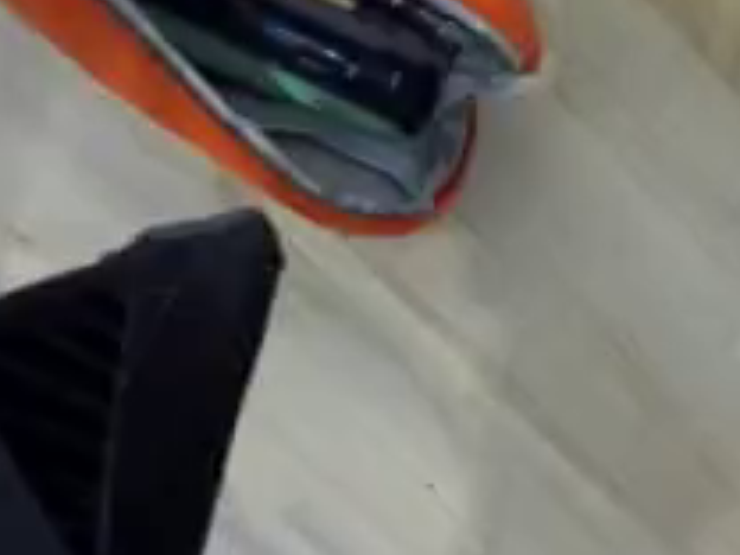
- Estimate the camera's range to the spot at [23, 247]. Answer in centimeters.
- The camera is 47.1 cm from the spot at [23, 247].
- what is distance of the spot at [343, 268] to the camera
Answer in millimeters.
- That's 468 mm.
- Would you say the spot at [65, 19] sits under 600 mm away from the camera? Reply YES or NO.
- YES
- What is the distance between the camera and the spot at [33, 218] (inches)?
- 18.4 in or so.
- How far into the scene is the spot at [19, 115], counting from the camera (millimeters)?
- It's roughly 457 mm from the lens.
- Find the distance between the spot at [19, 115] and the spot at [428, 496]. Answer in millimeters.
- About 198 mm apart.
